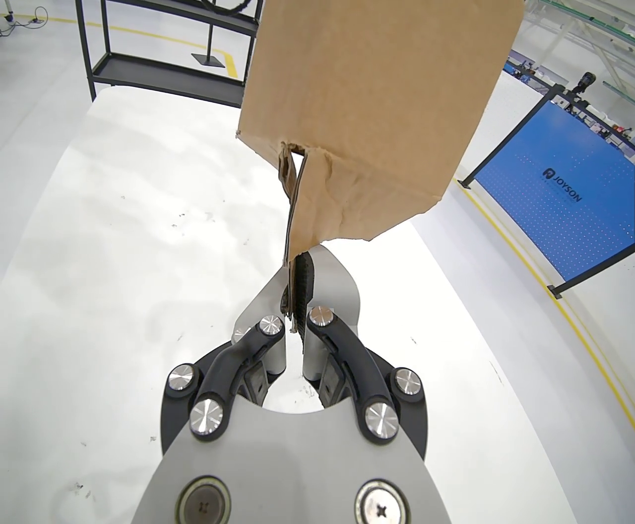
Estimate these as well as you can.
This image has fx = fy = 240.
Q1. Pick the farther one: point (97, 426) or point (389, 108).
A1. point (97, 426)

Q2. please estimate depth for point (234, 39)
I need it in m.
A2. 3.020

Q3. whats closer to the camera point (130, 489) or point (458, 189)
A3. point (130, 489)

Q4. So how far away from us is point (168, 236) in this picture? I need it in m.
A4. 0.292

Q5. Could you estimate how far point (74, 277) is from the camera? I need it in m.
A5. 0.232

